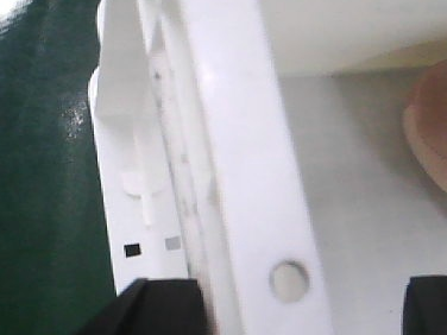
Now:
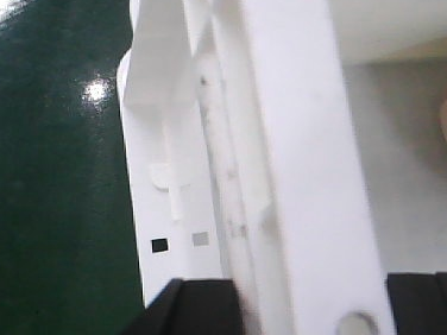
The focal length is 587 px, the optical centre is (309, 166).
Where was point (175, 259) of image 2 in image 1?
[148, 263]
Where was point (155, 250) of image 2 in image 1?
[128, 254]
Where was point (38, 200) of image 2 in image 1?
[12, 206]
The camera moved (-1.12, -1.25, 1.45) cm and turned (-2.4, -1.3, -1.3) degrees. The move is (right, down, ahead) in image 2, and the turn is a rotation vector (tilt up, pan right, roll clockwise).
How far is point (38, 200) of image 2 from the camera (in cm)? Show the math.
Same point in image 1: (12, 206)
Lens distortion: small
Corrected for the turn = (12, 206) rotated by (2.4, 1.3, 1.3) degrees = (28, 175)
Shift in y = 175 - 200 = -25 px
Pixels from centre = 175 - 166 = 9 px
Depth = (focal length · move down - pixels from centre · move ahead) / shift = (587 · (-1.25) - 9 · 1.45) / (-25) = (-733.75 - 13.05) / (-25) = -746.8 / (-25) = 29.9 cm
